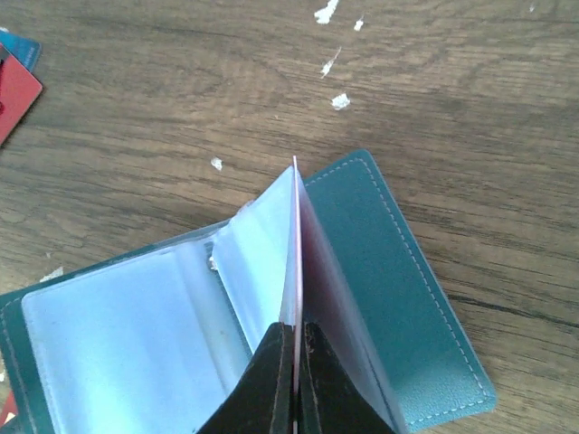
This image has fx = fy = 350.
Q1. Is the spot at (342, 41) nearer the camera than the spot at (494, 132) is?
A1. no

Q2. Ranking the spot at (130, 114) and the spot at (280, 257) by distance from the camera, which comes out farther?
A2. the spot at (130, 114)

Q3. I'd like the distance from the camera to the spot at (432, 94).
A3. 5.7 in

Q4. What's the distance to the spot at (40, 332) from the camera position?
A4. 4.6 in

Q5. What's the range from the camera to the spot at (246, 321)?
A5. 5.3 in

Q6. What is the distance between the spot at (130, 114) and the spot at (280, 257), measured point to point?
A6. 4.9 in

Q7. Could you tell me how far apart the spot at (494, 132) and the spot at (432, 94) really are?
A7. 1.1 in

